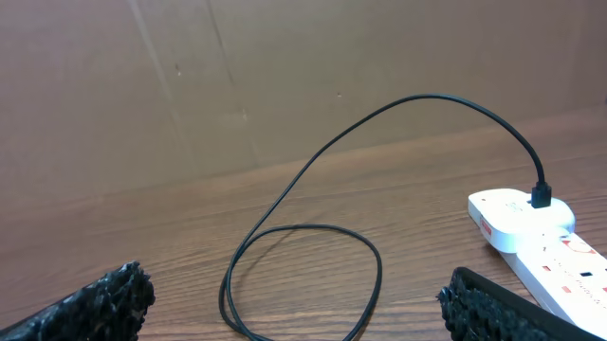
1. Is my hand over to the right of the narrow white power strip? (Y/N)
N
2. Keeping the connector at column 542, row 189 fixed, does the gripper need to slide rightward to come in line with it? (Y/N)
Y
3. Starting from the connector, which way in the image do you go to reach the narrow white power strip: up or down?
Down
4. Looking at this image, if the gripper moves 30 cm forward, will the fingertips travel beyond the connector? (Y/N)
Y
